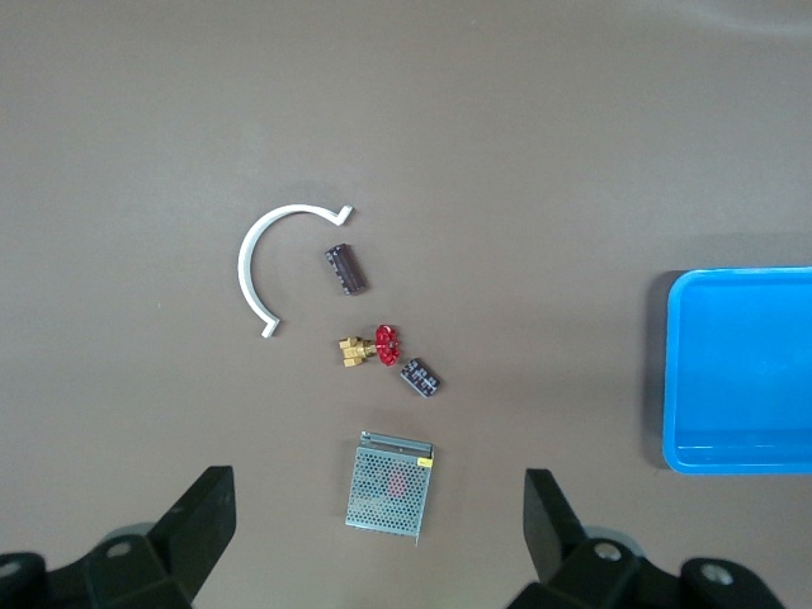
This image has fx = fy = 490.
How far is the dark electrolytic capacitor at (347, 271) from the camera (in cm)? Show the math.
Real span ≈ 6.6 cm
Opposite edges: (335, 246), (358, 292)
Apparent span = sqrt((358 - 335)^2 + (292 - 246)^2) = 51 px
Depth = focal length * real span / apparent span = 490 * 6.6 / 51 = 63.4 cm
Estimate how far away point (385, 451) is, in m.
0.641
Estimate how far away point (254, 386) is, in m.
0.665
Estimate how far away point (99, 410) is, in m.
0.676
